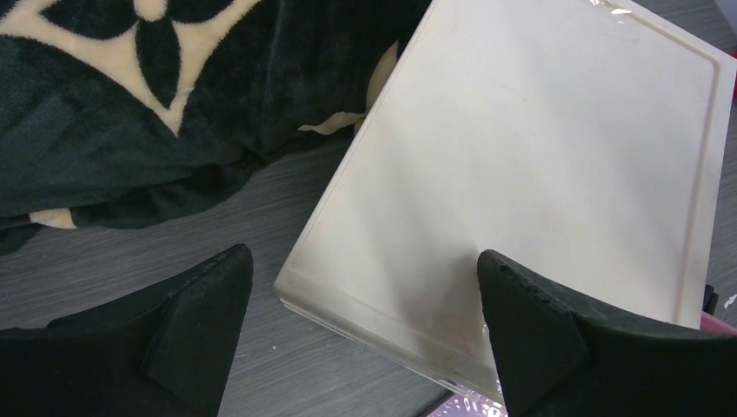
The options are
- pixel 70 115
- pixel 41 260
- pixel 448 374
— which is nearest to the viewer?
pixel 448 374

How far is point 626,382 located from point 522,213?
0.342 ft

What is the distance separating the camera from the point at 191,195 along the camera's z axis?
13.79 inches

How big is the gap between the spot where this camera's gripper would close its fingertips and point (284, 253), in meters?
0.238

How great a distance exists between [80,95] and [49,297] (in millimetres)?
200

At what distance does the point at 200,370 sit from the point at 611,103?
0.703ft

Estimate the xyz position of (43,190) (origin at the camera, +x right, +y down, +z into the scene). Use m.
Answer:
(-0.236, -0.015, 0.270)

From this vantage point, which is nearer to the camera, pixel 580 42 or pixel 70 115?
pixel 580 42

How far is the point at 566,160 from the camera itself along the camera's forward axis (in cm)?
17.4

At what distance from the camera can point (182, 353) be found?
0.305 feet

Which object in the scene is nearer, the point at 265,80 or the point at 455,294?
the point at 455,294

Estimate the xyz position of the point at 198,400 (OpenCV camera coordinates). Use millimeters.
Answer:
(-47, 52, 102)

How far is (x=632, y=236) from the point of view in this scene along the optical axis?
168 mm

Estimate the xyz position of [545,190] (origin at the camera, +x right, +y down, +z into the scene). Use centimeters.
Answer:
(7.9, -0.9, 16.7)

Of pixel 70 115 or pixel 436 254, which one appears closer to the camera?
pixel 436 254

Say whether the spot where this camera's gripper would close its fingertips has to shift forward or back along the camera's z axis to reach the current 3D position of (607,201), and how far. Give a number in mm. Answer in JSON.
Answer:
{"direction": "forward", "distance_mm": 22}

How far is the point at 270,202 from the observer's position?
383 millimetres

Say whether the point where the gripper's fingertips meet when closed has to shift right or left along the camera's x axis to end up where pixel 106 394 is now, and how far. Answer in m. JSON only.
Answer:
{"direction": "left", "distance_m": 0.045}

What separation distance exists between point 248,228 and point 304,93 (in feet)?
0.487

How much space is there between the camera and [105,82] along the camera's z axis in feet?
0.751

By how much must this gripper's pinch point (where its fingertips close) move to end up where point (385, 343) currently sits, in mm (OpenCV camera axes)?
(9, 30, -14)

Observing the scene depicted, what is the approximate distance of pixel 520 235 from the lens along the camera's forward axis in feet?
0.518

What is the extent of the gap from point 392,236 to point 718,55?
222 mm

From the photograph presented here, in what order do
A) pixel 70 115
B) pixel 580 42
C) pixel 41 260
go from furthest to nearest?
pixel 41 260, pixel 70 115, pixel 580 42

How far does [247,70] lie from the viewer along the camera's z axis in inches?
10.48

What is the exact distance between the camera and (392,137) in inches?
6.23

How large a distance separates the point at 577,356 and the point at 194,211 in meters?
0.355
